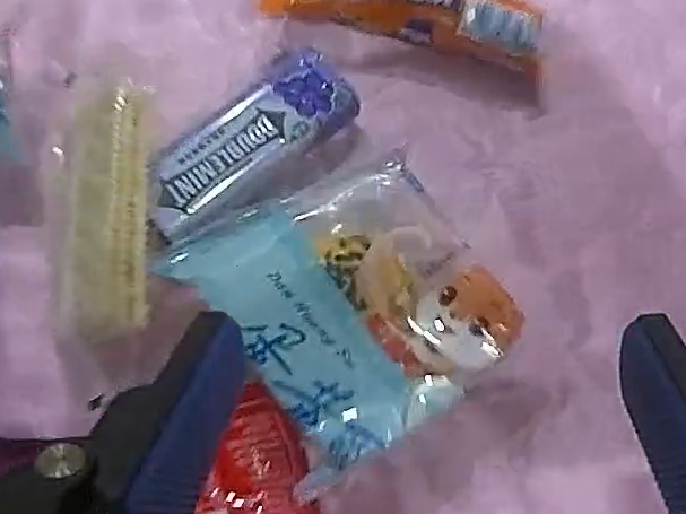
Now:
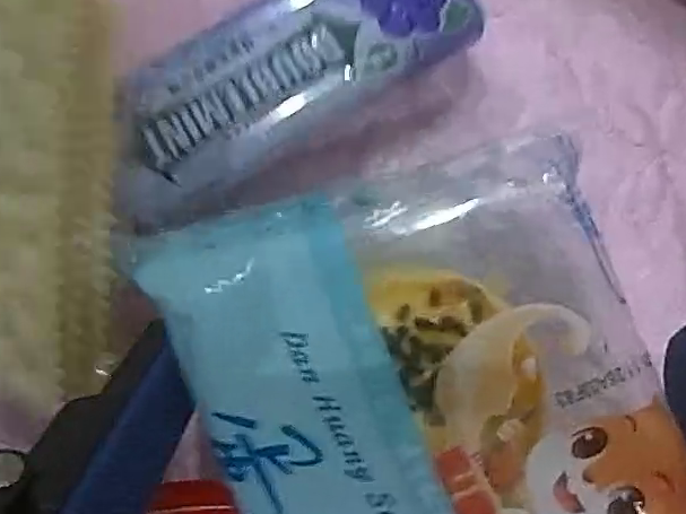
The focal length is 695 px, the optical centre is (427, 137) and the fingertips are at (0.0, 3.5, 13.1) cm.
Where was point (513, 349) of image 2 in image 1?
[391, 255]
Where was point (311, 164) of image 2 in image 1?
[268, 193]
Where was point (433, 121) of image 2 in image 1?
[339, 164]
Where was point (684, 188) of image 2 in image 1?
[506, 184]
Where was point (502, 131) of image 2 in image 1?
[377, 158]
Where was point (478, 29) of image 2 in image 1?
[357, 107]
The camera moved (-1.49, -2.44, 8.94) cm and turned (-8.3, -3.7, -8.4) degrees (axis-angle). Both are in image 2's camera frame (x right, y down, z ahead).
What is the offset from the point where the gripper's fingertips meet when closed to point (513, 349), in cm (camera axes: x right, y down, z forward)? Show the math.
In image 1: (391, 255)
Lens distortion: small
Without the rotation = (391, 255) rotated by (8.3, 3.7, 8.4) degrees = (427, 150)
Shift in y = 150 − 349 = -199 px
Pixels from centre = 150 − 137 = 13 px
Depth = (focal length × move down − pixels from centre × move ahead) / shift = (695 × (-2.44) − 13 × 8.94) / (-199) = (-1695.8 − 116.22) / (-199) = -1812.02 / (-199) = 9.1 cm
Right of the camera = (x − centre x) × depth / focal length = (513 − 427) × 9.1 / 695 = 1.1 cm
Down from the camera = (y − centre y) × depth / focal length = (349 − 137) × 9.1 / 695 = 2.8 cm
From the fingertips = (right, down, depth) − fingertips = (1.1, 2.8, 9.1) − (0.0, 3.5, 13.1) = (1.1, -0.7, -4.0) cm
Between the fingers? maybe
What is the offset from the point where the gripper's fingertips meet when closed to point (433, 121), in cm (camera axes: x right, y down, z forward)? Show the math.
In image 1: (339, 164)
Lens distortion: small
Without the rotation = (339, 164) rotated by (8.3, 3.7, 8.4) degrees = (388, 54)
Shift in y = 54 − 121 = -67 px
Pixels from centre = 54 − 137 = -83 px
Depth = (focal length × move down − pixels from centre × move ahead) / shift = (695 × (-2.44) − (-83) × 8.94) / (-67) = (-1695.8 − (-742.02)) / (-67) = -953.78 / (-67) = 14.2 cm
Right of the camera = (x − centre x) × depth / focal length = (433 − 427) × 14.2 / 695 = 0.1 cm
Down from the camera = (y − centre y) × depth / focal length = (121 − 137) × 14.2 / 695 = -0.3 cm
From the fingertips = (right, down, depth) − fingertips = (0.1, -0.3, 14.2) − (0.0, 3.5, 13.1) = (0.1, -3.8, 1.1) cm
Between the fingers? no
